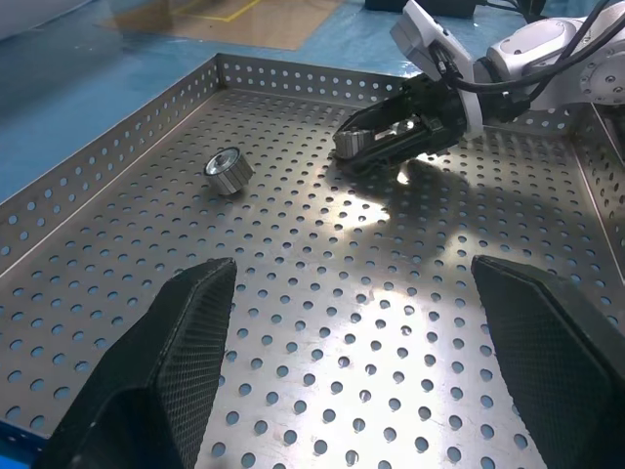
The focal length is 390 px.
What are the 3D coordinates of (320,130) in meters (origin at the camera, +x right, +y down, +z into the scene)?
(0.007, -0.110, 0.388)

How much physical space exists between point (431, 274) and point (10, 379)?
0.814ft

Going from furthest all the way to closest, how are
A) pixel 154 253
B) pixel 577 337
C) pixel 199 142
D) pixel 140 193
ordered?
pixel 199 142, pixel 140 193, pixel 154 253, pixel 577 337

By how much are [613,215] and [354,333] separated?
21.8 cm

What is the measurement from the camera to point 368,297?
23.5cm

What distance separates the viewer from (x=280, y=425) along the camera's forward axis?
18.1 cm

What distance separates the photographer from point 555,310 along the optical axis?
0.07m

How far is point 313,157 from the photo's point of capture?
0.35 meters

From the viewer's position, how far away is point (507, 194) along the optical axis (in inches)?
12.22

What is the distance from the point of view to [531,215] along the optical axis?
0.956 feet

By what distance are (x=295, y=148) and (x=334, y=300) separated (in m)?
0.18

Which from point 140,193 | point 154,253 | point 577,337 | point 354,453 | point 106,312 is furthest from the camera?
point 140,193

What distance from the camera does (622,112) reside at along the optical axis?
33.1 centimetres

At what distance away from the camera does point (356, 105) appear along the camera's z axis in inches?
16.83

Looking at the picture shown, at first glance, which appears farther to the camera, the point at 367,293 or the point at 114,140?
the point at 114,140

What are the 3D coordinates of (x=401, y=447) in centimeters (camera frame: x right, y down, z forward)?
(4.0, 9.5, 17.4)

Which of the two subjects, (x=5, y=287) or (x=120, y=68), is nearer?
(x=5, y=287)

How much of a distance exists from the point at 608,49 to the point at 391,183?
6.83 inches

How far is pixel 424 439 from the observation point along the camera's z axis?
17.8cm

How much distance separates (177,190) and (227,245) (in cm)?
8.2

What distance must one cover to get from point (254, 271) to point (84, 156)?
0.538ft

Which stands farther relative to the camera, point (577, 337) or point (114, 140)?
point (114, 140)

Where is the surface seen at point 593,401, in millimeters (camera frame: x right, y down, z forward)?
(44, 26, 60)
